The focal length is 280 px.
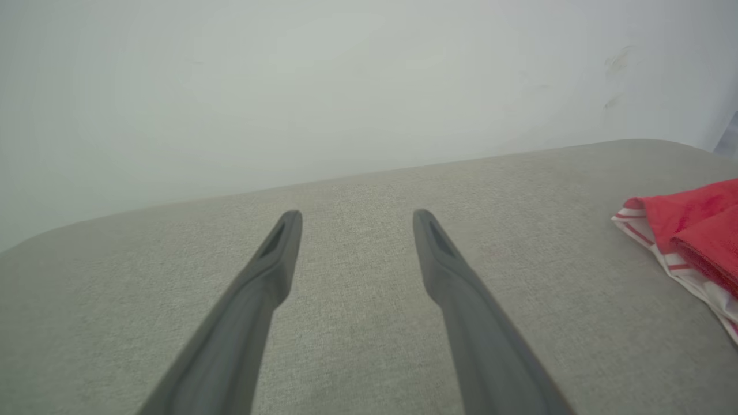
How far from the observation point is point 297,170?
0.572 metres

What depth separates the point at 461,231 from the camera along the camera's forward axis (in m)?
0.282

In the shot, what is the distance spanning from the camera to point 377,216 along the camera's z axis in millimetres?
316

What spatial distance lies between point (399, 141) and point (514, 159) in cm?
22.7

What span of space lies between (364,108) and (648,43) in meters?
0.658

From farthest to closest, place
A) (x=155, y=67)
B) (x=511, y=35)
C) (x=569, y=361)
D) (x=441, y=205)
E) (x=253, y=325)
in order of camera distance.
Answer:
(x=511, y=35), (x=155, y=67), (x=441, y=205), (x=569, y=361), (x=253, y=325)

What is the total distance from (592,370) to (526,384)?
0.570 ft

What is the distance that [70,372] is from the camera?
0.176 meters

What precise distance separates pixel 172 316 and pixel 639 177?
557 mm

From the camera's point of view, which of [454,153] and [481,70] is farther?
[454,153]

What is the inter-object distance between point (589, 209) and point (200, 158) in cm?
60.4

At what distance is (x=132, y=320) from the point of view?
0.211 metres

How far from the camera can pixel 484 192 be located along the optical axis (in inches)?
13.78

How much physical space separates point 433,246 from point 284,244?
1.80 inches

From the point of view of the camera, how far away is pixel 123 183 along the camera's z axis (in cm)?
51.4

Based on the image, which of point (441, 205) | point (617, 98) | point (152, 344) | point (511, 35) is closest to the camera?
point (152, 344)

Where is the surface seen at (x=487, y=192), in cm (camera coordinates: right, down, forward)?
(14.4, -0.7, 35.0)

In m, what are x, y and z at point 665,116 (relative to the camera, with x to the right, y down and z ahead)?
(0.774, -0.214, 0.705)

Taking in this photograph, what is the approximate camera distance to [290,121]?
0.524 metres

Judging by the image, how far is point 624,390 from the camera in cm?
15.7

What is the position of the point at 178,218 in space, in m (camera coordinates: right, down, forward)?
(-0.241, 0.026, 0.348)

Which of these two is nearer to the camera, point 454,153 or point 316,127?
point 316,127

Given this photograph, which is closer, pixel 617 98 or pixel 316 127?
pixel 316 127
